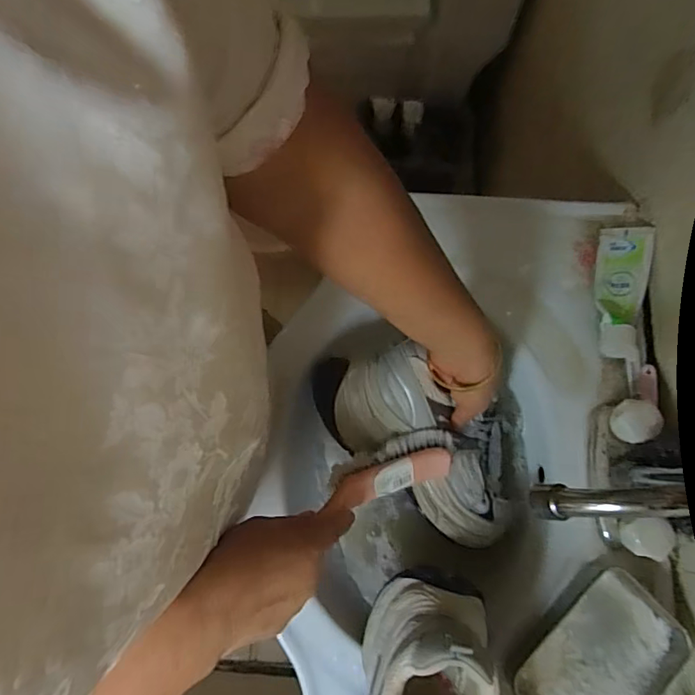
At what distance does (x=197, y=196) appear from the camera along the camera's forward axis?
0.166m

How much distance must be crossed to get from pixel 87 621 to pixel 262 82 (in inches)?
8.39

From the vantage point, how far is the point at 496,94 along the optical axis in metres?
1.050

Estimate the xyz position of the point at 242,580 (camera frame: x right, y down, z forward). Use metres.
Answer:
(-0.064, 0.142, 0.307)

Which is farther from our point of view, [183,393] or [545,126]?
[545,126]

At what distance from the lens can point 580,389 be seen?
0.526 meters

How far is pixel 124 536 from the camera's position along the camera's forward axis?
0.187m

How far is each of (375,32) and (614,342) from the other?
2.577 ft

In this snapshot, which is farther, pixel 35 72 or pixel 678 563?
pixel 678 563

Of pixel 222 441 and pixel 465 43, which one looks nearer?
pixel 222 441

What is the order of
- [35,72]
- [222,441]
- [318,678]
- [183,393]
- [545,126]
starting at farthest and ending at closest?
[545,126] → [318,678] → [222,441] → [183,393] → [35,72]

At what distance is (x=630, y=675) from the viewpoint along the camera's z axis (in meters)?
0.455

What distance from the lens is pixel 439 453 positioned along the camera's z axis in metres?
0.457

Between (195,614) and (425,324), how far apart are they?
245 mm

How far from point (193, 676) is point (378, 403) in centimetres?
25.5

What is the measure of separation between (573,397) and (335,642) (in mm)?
337

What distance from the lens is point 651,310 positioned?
1.713ft

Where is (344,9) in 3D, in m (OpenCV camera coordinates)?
(-0.005, -0.639, 0.957)

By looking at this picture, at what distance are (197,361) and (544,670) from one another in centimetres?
44.4

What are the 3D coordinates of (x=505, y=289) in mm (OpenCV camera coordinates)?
(173, -63, 553)

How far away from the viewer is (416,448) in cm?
46.3

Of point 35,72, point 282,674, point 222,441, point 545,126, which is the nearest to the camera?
point 35,72

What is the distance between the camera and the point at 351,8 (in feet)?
3.119
